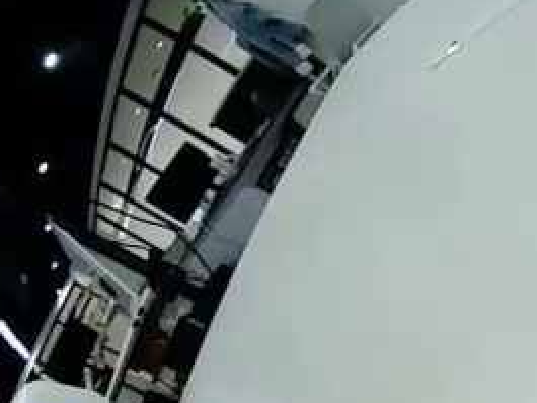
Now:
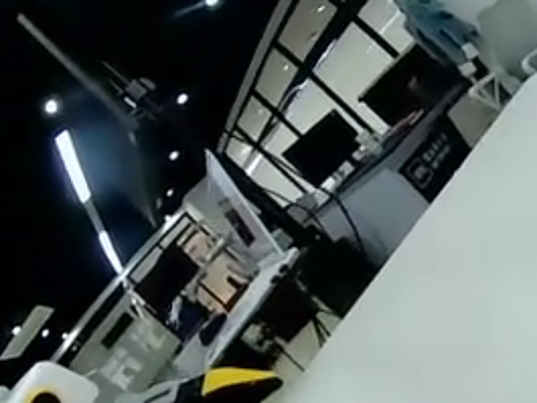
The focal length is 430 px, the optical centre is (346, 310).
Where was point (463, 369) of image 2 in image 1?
[279, 356]
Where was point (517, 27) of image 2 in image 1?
[344, 14]
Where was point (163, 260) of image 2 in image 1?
[64, 335]
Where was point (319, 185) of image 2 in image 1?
[188, 219]
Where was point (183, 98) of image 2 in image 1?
[43, 167]
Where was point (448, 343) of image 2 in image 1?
[270, 335]
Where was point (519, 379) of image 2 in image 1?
[317, 350]
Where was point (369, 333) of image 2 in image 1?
[221, 347]
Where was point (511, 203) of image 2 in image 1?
[320, 184]
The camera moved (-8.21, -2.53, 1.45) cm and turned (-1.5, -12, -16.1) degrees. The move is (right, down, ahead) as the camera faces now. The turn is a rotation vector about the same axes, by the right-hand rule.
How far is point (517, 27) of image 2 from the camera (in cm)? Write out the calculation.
Match in image 1: (344, 14)
Lens distortion: too large to triangulate
Depth ≈ 179.0 cm
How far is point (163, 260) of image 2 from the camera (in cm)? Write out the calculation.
Match in image 1: (64, 335)
Lens distortion: too large to triangulate
Depth ≈ 350.5 cm
